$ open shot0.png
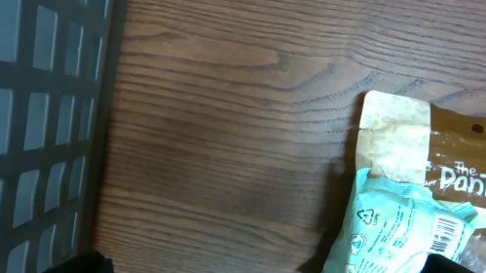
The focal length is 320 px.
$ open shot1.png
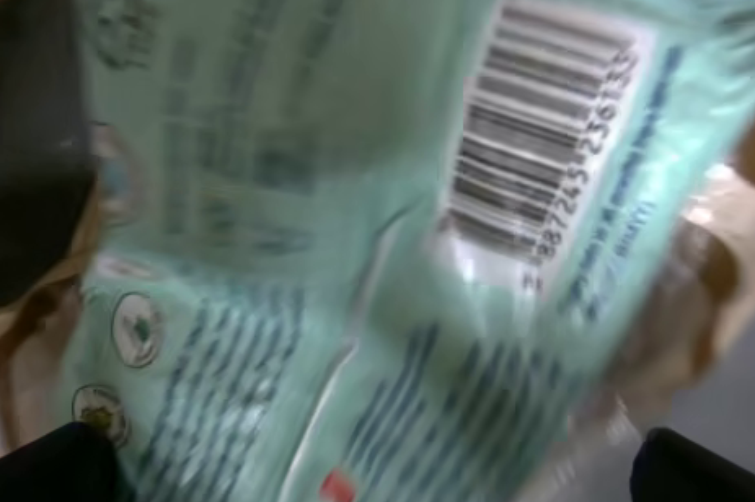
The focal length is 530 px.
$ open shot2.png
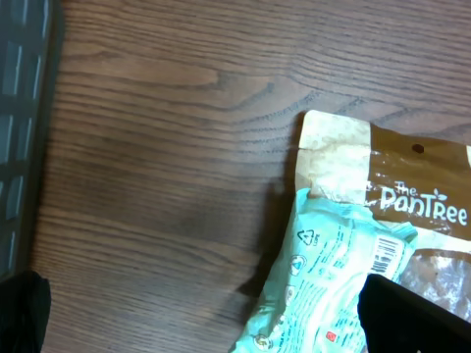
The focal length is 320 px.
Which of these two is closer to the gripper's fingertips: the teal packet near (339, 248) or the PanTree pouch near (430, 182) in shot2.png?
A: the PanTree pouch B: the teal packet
B
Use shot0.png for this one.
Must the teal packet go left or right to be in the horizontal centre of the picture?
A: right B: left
B
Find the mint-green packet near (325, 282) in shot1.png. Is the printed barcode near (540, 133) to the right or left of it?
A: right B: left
A
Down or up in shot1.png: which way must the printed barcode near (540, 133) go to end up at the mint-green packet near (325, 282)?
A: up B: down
B
